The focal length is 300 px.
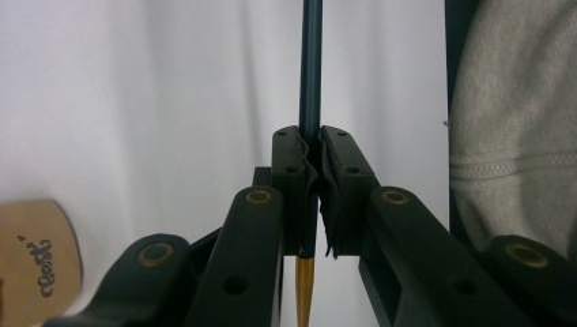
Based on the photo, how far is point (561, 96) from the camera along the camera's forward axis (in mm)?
194

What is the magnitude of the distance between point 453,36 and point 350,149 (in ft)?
0.688

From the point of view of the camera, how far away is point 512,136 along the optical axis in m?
0.205

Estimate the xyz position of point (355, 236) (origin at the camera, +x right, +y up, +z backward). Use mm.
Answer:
(19, -21, -84)

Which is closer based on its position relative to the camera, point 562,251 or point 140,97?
point 140,97

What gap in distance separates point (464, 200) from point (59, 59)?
304 mm

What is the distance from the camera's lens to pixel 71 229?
0.647 feet

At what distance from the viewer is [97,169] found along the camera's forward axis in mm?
193

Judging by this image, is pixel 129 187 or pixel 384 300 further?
pixel 129 187

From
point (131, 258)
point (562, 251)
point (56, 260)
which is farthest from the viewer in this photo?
point (562, 251)

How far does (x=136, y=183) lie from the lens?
0.635ft

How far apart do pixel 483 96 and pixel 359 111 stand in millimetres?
104

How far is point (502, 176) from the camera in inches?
8.35

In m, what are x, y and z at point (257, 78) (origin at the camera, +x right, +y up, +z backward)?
(-0.019, 0.054, -0.186)

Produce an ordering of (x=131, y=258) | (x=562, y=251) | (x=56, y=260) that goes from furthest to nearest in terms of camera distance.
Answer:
1. (x=562, y=251)
2. (x=56, y=260)
3. (x=131, y=258)

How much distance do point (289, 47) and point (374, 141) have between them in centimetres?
8.0

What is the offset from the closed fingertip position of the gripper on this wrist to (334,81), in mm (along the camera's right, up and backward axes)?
(19, 54, -74)

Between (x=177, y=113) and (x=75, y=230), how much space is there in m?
0.106

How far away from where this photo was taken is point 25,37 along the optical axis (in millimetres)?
185

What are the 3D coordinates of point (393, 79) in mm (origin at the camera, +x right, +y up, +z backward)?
(66, 53, -185)

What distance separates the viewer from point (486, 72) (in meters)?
0.216

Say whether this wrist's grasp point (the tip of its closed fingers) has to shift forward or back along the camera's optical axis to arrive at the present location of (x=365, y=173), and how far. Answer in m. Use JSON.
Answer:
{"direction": "back", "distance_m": 0.032}

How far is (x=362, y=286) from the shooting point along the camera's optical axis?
0.199 m

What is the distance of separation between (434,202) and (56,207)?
0.247 metres

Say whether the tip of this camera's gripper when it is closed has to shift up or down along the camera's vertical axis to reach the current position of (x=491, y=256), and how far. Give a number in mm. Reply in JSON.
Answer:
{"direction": "down", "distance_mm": 16}

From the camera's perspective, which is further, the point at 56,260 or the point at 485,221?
the point at 485,221

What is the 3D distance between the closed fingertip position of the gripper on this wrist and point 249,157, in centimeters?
8.7
